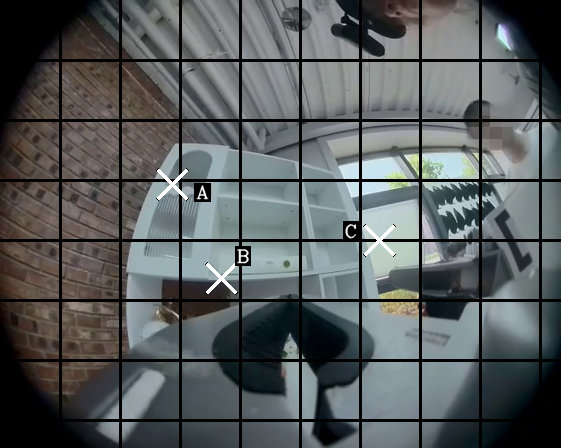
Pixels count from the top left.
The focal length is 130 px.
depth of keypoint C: 1.08 m.
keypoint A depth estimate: 0.43 m.
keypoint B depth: 0.38 m.
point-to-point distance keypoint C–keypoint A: 1.55 m.
